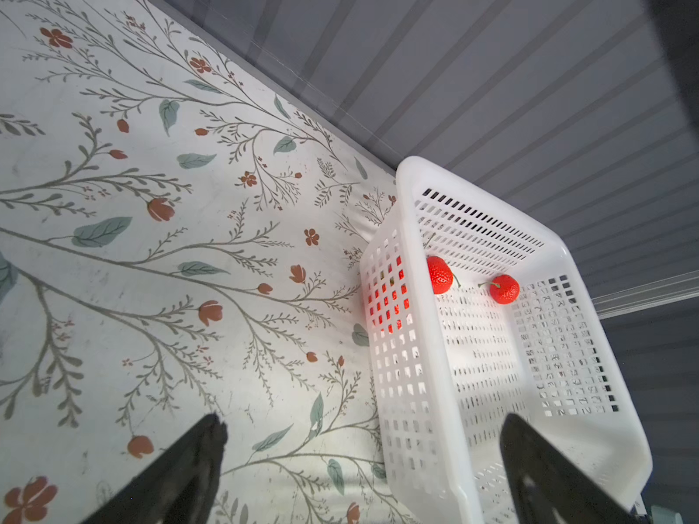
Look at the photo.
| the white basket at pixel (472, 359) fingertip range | 295 mm. |
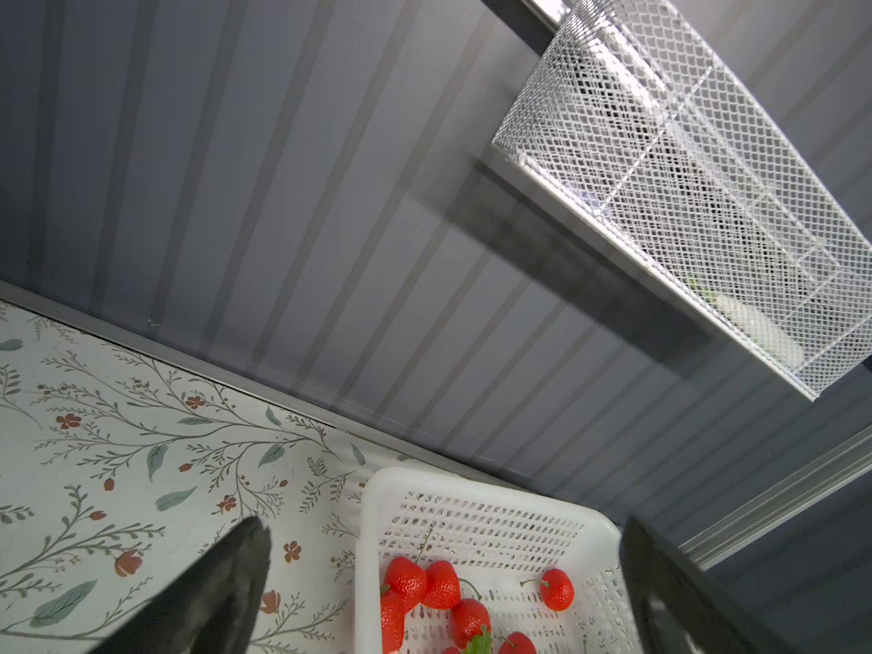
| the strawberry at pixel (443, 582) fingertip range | 304 mm. |
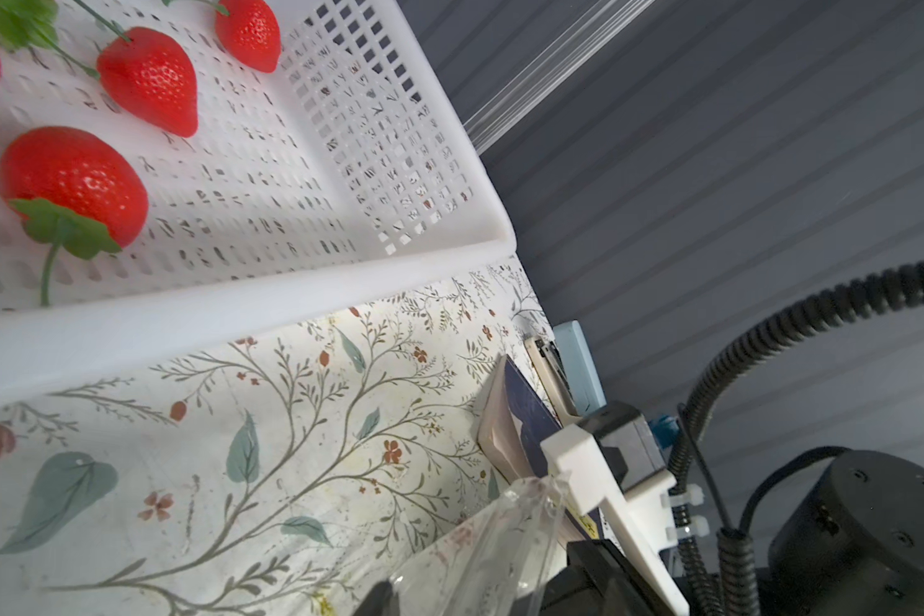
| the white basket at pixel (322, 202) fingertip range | 290 mm. |
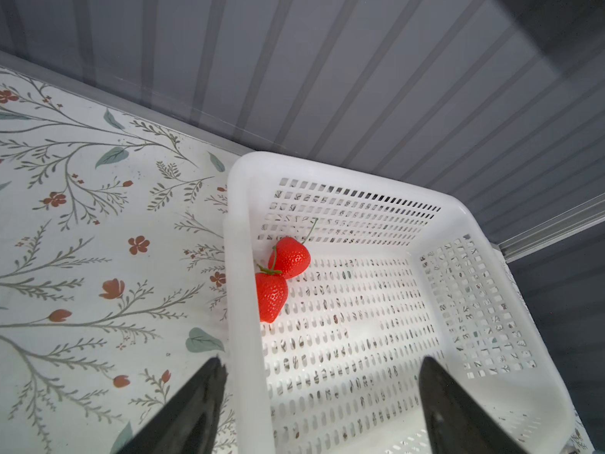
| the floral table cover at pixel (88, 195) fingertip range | 254 mm. |
